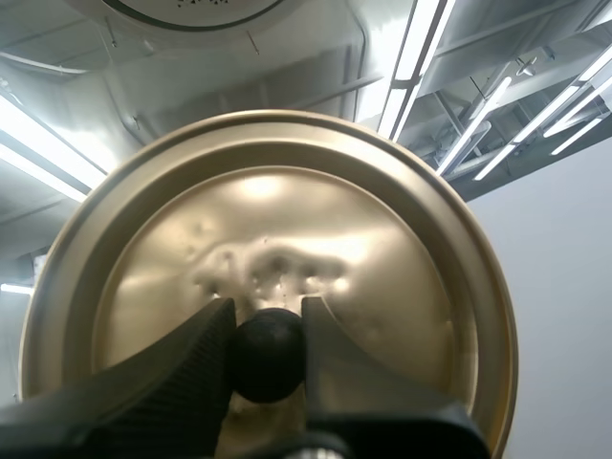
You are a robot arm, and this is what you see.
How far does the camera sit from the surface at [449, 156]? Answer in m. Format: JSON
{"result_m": 4.66}
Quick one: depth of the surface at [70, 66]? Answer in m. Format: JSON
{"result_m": 2.24}
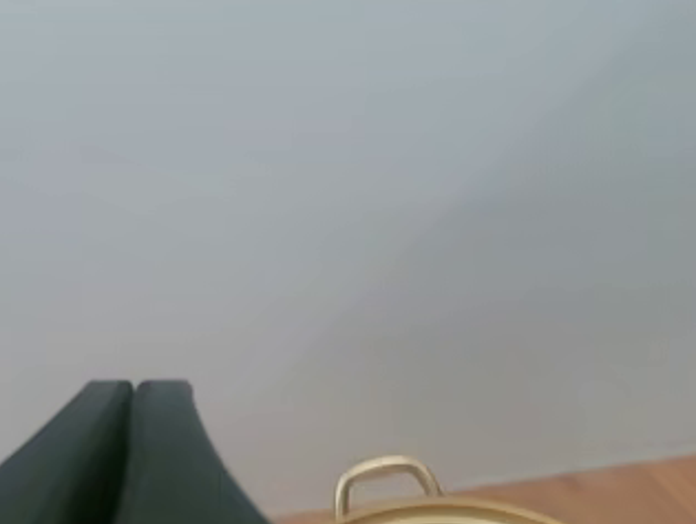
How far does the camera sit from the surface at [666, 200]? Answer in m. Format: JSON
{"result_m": 0.53}
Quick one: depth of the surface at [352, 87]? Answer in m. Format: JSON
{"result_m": 0.48}
